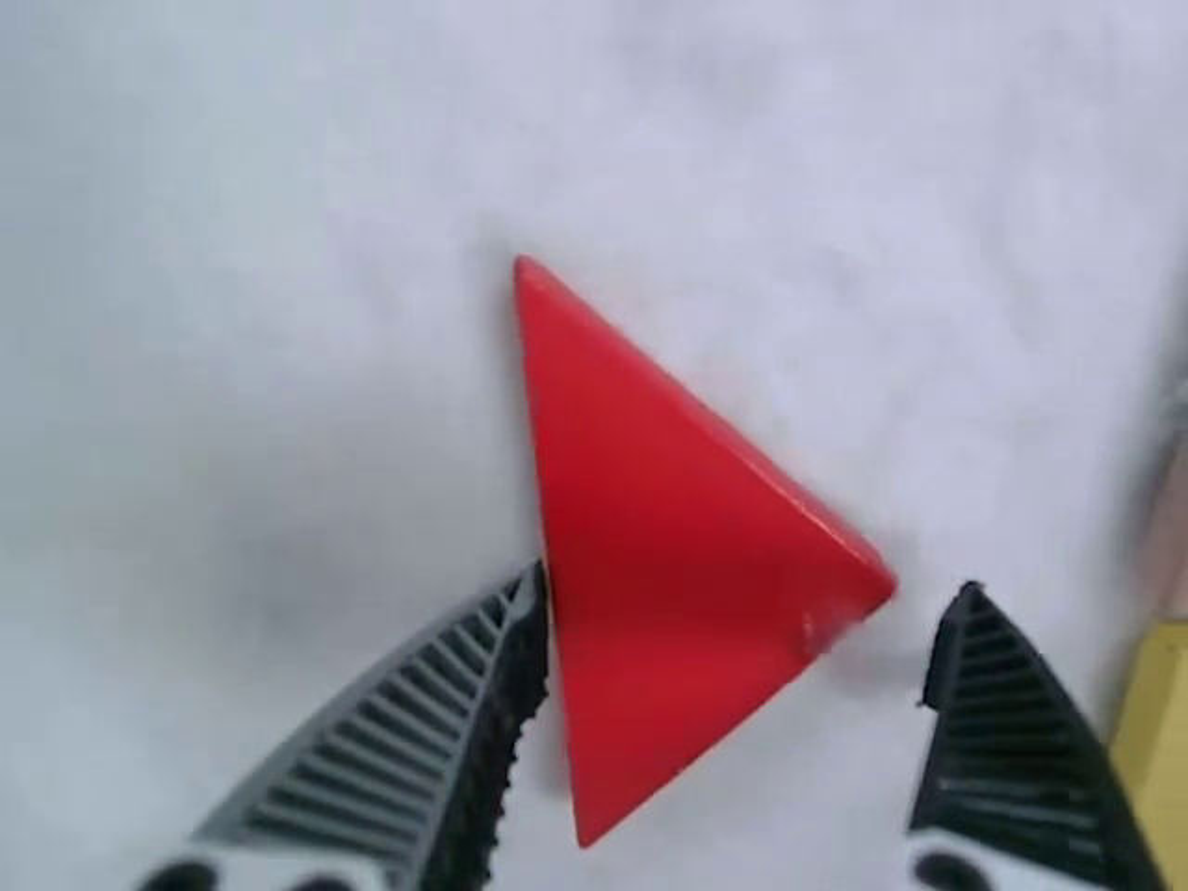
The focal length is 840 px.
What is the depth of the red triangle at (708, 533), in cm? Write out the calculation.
Physical size ≈ 4.1 cm
Endpoints: (547, 552), (836, 519)
Size in pixels = √((836 - 547)² + (552 - 519)²) = 291 px
Distance = focal length · physical size / size in pixels = 840 · 4.1 / 291 = 11.8 cm
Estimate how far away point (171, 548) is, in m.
0.129
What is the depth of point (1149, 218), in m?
0.106
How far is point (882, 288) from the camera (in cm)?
11.1
